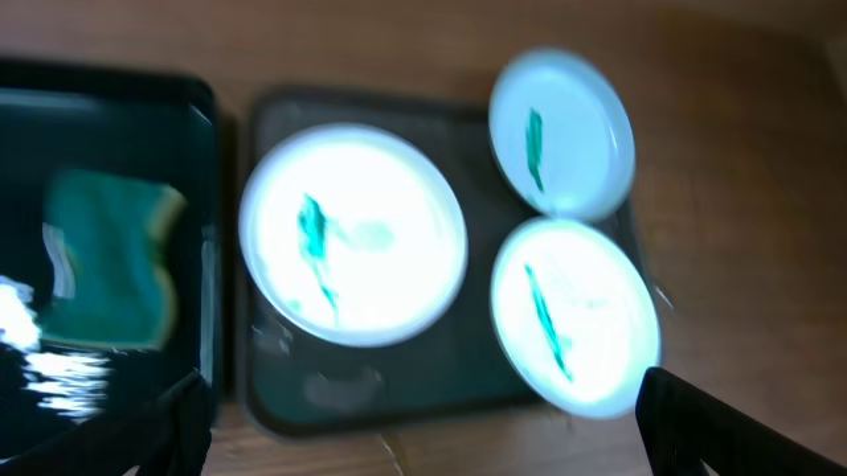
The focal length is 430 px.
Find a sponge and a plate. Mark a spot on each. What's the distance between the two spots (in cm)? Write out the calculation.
Sponge: pixel (113, 212), depth ≈ 28.5 cm
Plate: pixel (351, 222), depth ≈ 37.1 cm
Gap across the image ≈ 14.6 cm
Depth gap = 37.1 - 28.5 = 8.6 cm
Distance = √(gap across the image² + depth gap²) = √(14.6² + 8.6²) = 16.9 cm
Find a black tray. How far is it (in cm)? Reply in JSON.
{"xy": [319, 388], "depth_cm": 32.7}
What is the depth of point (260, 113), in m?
0.37
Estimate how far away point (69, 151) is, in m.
0.31
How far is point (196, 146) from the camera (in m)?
0.35
